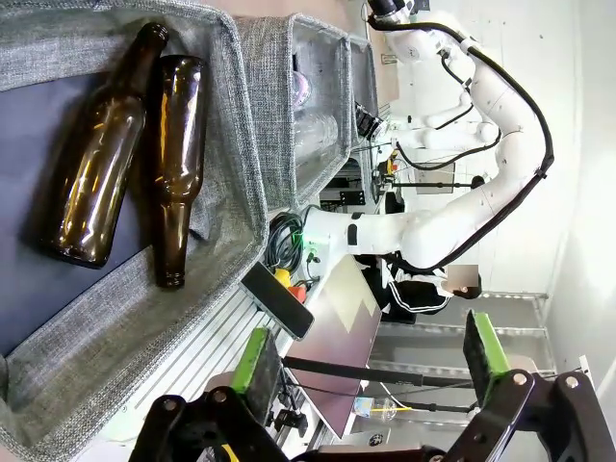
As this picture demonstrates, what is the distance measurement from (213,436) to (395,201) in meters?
2.143

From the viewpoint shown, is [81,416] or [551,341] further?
[551,341]

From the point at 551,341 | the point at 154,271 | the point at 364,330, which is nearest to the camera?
the point at 154,271

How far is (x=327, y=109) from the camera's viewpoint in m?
0.585

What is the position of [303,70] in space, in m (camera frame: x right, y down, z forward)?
(-0.007, -0.281, 0.549)

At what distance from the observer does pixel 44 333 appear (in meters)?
0.184

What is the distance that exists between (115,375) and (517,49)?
3.564 meters

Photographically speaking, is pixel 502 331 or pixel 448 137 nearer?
pixel 448 137

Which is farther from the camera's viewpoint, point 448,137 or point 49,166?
point 448,137

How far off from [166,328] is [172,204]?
9.8cm

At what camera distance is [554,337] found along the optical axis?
10.189 ft

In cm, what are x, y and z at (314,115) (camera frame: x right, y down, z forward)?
(1.1, -20.9, 58.4)

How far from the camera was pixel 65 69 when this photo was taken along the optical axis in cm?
18.4

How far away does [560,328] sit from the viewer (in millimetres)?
2988

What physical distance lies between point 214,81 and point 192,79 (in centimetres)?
4.1

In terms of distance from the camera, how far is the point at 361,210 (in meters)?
2.061

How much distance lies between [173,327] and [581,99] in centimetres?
367.4

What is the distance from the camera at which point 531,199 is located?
3.026 metres

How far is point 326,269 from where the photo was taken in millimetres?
987

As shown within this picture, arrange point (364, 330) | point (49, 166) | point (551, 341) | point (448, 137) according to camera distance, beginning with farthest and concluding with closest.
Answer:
point (551, 341), point (448, 137), point (364, 330), point (49, 166)

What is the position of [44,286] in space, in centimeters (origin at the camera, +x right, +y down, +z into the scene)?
(-18.0, 3.4, 18.9)

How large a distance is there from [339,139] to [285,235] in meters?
0.319

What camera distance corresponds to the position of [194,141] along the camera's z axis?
0.257 m
